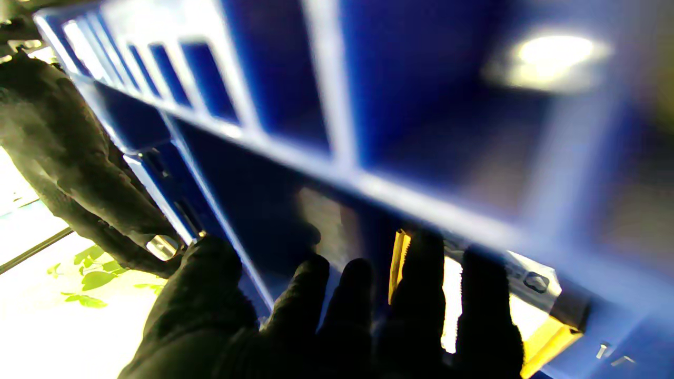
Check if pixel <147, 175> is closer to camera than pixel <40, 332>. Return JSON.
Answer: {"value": true}
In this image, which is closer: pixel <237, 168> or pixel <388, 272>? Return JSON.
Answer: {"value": "pixel <237, 168>"}
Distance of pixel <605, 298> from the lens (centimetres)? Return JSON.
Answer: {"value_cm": 15.3}
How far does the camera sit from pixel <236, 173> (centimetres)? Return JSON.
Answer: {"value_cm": 12.7}
